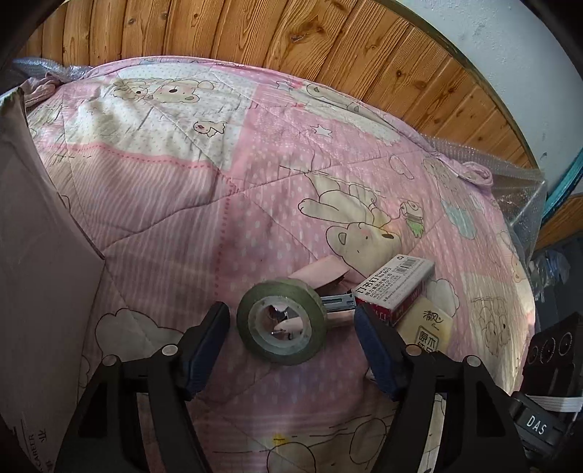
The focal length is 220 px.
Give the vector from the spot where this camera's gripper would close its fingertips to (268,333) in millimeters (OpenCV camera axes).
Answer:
(-12, 13, -15)

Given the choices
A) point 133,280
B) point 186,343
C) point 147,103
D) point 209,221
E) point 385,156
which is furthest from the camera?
point 385,156

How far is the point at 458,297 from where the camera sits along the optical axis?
0.202m

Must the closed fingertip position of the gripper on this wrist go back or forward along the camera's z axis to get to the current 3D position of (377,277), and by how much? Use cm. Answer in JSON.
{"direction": "forward", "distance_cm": 2.5}

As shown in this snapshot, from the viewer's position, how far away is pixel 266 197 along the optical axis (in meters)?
0.173

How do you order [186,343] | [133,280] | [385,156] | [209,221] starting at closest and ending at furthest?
[186,343] → [133,280] → [209,221] → [385,156]

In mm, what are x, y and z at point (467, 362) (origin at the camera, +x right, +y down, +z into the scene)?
(73, 48, 61)

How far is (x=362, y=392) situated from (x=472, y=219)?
0.384 m

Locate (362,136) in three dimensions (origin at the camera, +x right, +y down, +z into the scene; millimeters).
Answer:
(105, -163, 291)

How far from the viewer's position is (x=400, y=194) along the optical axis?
250 mm

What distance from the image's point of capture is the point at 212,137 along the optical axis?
187 millimetres

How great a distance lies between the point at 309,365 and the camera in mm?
123

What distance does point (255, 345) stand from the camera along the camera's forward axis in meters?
0.112

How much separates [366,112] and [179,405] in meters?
0.433

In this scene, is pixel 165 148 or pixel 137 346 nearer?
pixel 137 346

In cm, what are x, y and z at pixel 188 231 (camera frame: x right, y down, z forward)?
(-6.8, -1.0, 13.7)

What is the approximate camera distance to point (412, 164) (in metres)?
0.312

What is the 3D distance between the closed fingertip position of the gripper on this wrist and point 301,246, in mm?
47

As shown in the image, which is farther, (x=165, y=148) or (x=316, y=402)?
(x=165, y=148)

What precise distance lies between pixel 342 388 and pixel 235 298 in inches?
3.54

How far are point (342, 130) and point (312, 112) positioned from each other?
0.052 meters

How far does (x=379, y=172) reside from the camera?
0.254 m

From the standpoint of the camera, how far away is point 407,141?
35.7cm

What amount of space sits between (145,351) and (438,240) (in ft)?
1.002

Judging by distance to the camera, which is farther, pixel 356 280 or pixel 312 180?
pixel 312 180

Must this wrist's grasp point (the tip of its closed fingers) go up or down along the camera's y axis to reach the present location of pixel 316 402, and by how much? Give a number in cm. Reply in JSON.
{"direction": "down", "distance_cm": 6.1}
